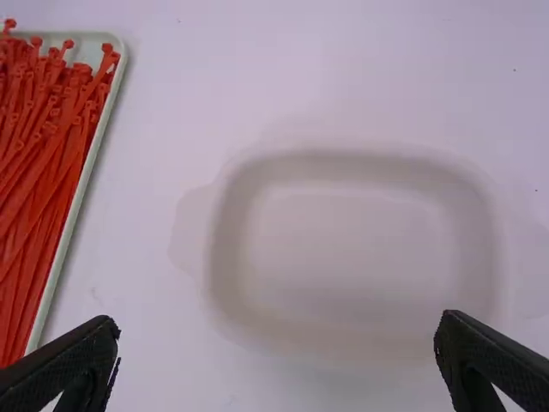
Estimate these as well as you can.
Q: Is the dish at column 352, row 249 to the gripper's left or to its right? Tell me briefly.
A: Right, I think.
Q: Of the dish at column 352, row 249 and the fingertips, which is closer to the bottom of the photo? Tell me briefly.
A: The fingertips are closer to the bottom edge than the dish at column 352, row 249.
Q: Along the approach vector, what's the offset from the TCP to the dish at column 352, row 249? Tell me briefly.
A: Estimated 5.6 in.
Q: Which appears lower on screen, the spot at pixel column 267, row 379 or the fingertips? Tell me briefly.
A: In the photo, the spot at pixel column 267, row 379 appears lower than the fingertips.
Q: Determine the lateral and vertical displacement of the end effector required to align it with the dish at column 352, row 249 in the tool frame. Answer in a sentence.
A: The gripper should go 2.2 in to the right and 2.5 in down.
